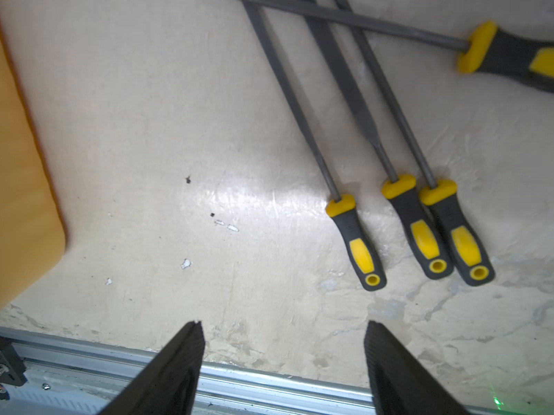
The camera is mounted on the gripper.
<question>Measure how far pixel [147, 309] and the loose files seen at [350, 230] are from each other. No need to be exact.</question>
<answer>19 centimeters</answer>
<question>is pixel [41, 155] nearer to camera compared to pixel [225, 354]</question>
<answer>Yes</answer>
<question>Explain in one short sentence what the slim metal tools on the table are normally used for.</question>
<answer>They look like hand files, which are used for smoothing and shaping material.</answer>
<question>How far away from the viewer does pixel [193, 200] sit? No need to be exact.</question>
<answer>16 centimeters</answer>
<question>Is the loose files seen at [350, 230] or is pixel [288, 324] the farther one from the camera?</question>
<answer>Pixel [288, 324]</answer>
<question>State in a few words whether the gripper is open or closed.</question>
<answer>The gripper is open.</answer>
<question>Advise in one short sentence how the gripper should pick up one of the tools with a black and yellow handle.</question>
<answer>Grasp it firmly around the thick handle rather than by the thin metal shaft.</answer>
